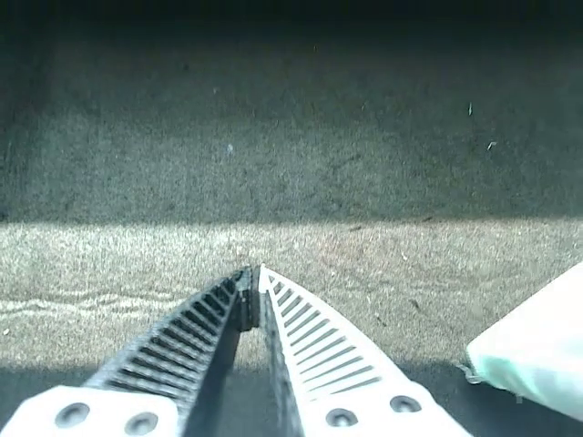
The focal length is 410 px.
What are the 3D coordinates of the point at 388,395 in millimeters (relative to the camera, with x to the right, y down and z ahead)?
(18, 33, 78)

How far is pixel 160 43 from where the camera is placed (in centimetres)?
31.5

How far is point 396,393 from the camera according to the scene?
7.8 centimetres

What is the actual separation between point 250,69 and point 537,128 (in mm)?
229

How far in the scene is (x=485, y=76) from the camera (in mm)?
333

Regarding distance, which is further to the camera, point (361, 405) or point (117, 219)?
point (117, 219)

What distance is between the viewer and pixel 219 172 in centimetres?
28.7

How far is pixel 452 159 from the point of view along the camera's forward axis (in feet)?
1.01

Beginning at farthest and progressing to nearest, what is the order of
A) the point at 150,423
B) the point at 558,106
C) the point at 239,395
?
the point at 558,106
the point at 239,395
the point at 150,423

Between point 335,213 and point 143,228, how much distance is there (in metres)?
0.13

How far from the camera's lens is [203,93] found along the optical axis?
305mm

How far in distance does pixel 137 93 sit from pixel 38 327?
16.9cm

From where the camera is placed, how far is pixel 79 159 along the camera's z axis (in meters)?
0.28

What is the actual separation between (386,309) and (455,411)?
0.07 meters

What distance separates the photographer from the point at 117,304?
0.825ft

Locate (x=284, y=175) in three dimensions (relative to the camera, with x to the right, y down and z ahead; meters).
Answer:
(-0.005, -0.030, 0.291)

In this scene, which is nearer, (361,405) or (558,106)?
(361,405)
